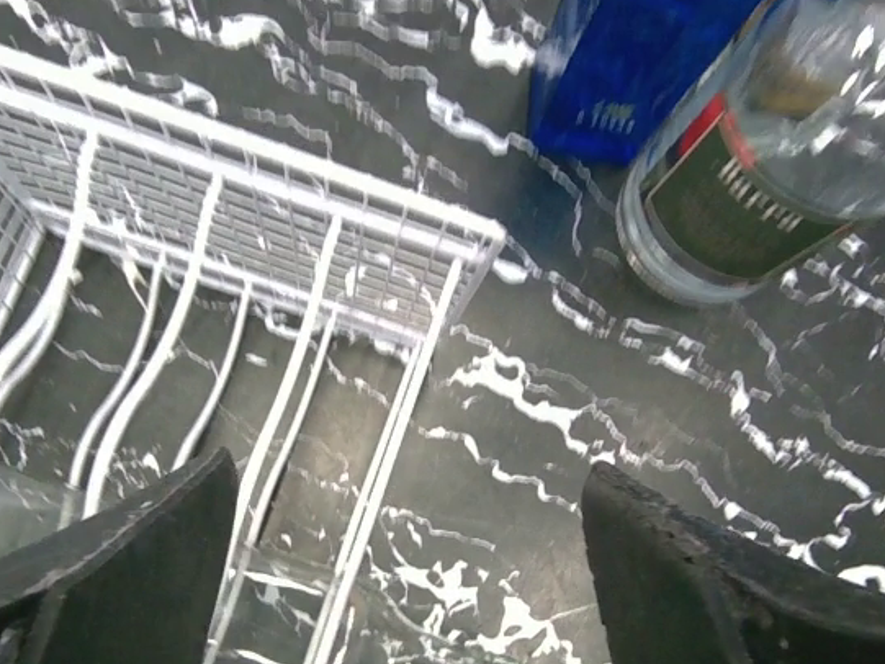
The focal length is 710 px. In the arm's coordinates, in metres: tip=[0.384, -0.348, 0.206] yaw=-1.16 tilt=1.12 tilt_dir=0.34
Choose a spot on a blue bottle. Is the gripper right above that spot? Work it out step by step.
Blue bottle: pixel (637, 41)
Where the gripper would land: (352, 520)
Offset right in the image ~ 0.109 m
Offset up in the image ~ 0.193 m
Image right, in the arm's axes = (cos(yaw), sin(yaw)) = (cos(-1.16), sin(-1.16)) = (0.399, -0.917)
Image up, in the arm's axes = (-sin(yaw), cos(yaw)) = (0.917, 0.399)
Move = offset right * image right + offset up * image up = 0.109 * (0.399, -0.917) + 0.193 * (0.917, 0.399) = (0.220, -0.023) m
New position = tip + move = (0.384, -0.348) + (0.220, -0.023) = (0.604, -0.371) m
Distance to move = sqrt(0.220**2 + (-0.023)**2) = 0.221 m
Lined up (within 0.02 m)? 0.221 >= 0.02, so no
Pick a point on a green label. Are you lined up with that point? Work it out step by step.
Green label: pixel (732, 226)
Where the gripper would land: (352, 520)
Offset right in the image ~ 0.152 m
Offset up in the image ~ 0.118 m
Image right, in the arm's axes = (cos(yaw), sin(yaw)) = (cos(-1.16), sin(-1.16)) = (0.399, -0.917)
Image up, in the arm's axes = (-sin(yaw), cos(yaw)) = (0.917, 0.399)
Move = offset right * image right + offset up * image up = 0.152 * (0.399, -0.917) + 0.118 * (0.917, 0.399) = (0.169, -0.092) m
New position = tip + move = (0.384, -0.348) + (0.169, -0.092) = (0.553, -0.440) m
Distance to move = sqrt(0.169**2 + (-0.092)**2) = 0.192 m
Lined up (within 0.02 m)? 0.192 >= 0.02, so no
